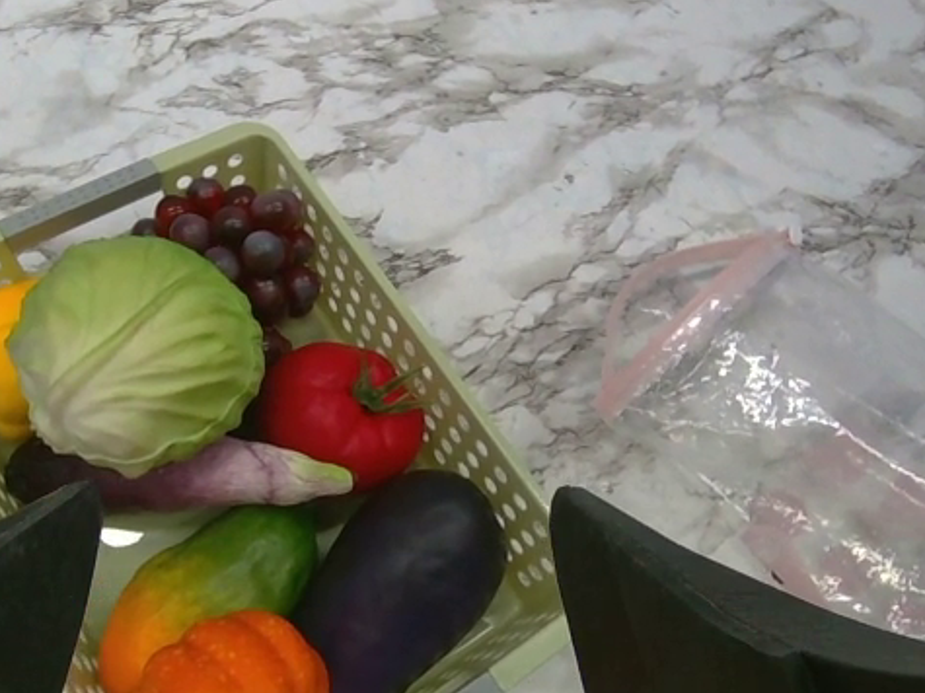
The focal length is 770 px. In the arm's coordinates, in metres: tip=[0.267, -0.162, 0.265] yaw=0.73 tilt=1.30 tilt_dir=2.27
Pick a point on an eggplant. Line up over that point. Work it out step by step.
Eggplant: pixel (411, 573)
Where the gripper would land: (297, 623)
Offset right in the image ~ 0.048 m
Offset up in the image ~ 0.025 m
Image right, in the arm's axes = (cos(yaw), sin(yaw)) = (cos(0.73), sin(0.73)) = (0.745, 0.667)
Image up, in the arm's axes = (-sin(yaw), cos(yaw)) = (-0.667, 0.745)
Move = offset right * image right + offset up * image up = 0.048 * (0.745, 0.667) + 0.025 * (-0.667, 0.745) = (0.019, 0.051) m
Target = tip + move = (0.267, -0.162) + (0.019, 0.051) = (0.286, -0.111) m
Distance to move = sqrt(0.019**2 + 0.051**2) = 0.054 m
Lined up already (within 0.02 m)? 0.054 >= 0.02, so no
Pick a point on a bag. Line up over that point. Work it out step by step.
Bag: pixel (756, 368)
Where the gripper would land: (297, 623)
Offset right in the image ~ 0.279 m
Offset up in the image ~ 0.169 m
Image right, in the arm's axes = (cos(yaw), sin(yaw)) = (cos(0.73), sin(0.73)) = (0.745, 0.667)
Image up, in the arm's axes = (-sin(yaw), cos(yaw)) = (-0.667, 0.745)
Move = offset right * image right + offset up * image up = 0.279 * (0.745, 0.667) + 0.169 * (-0.667, 0.745) = (0.095, 0.312) m
Target = tip + move = (0.267, -0.162) + (0.095, 0.312) = (0.362, 0.150) m
Distance to move = sqrt(0.095**2 + 0.312**2) = 0.326 m
Lined up already (within 0.02 m)? 0.326 >= 0.02, so no
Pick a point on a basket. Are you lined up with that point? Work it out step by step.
Basket: pixel (363, 310)
Where the gripper would land: (297, 623)
Offset right in the image ~ 0.029 m
Offset up in the image ~ 0.162 m
Image right, in the arm's axes = (cos(yaw), sin(yaw)) = (cos(0.73), sin(0.73)) = (0.745, 0.667)
Image up, in the arm's axes = (-sin(yaw), cos(yaw)) = (-0.667, 0.745)
Move = offset right * image right + offset up * image up = 0.029 * (0.745, 0.667) + 0.162 * (-0.667, 0.745) = (-0.086, 0.140) m
Target = tip + move = (0.267, -0.162) + (-0.086, 0.140) = (0.181, -0.022) m
Distance to move = sqrt((-0.086)**2 + 0.140**2) = 0.164 m
Lined up (within 0.02 m)? 0.164 >= 0.02, so no
